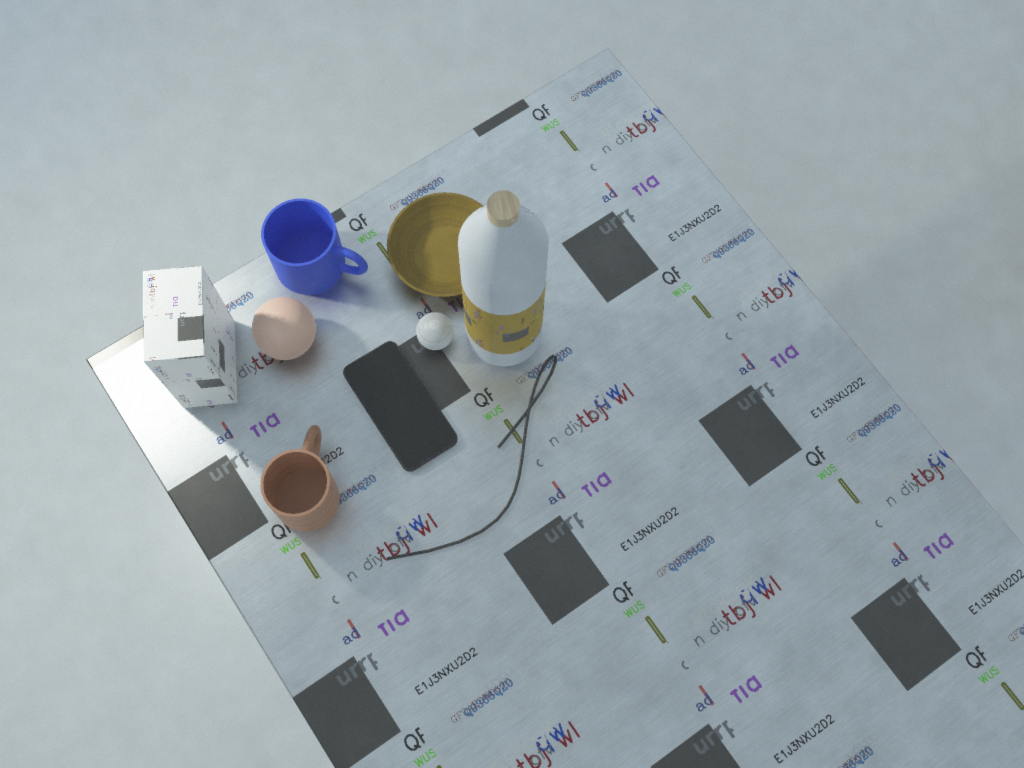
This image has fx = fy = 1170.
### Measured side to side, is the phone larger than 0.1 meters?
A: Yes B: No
B: No

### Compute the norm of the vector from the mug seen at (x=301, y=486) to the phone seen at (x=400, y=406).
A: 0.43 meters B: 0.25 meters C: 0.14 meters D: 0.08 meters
C: 0.14 meters

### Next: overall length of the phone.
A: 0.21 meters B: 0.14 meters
B: 0.14 meters

